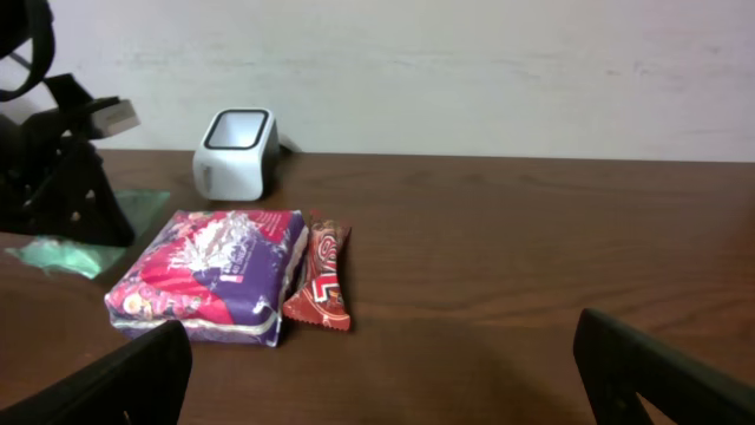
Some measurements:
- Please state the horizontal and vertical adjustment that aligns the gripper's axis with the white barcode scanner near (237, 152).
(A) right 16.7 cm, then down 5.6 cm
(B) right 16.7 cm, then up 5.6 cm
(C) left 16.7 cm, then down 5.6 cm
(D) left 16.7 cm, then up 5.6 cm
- (C) left 16.7 cm, then down 5.6 cm
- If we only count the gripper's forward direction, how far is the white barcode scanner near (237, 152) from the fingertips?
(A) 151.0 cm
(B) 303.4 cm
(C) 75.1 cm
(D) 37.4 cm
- (D) 37.4 cm
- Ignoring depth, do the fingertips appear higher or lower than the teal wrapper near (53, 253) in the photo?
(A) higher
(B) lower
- (B) lower
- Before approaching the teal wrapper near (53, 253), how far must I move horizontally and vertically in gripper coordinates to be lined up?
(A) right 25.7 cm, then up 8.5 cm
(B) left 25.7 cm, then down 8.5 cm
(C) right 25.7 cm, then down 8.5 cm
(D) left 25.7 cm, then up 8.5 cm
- (B) left 25.7 cm, then down 8.5 cm
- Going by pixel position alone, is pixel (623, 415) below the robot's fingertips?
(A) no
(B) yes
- (B) yes
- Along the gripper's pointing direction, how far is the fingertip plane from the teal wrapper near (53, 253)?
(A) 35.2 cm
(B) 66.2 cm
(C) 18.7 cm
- (C) 18.7 cm
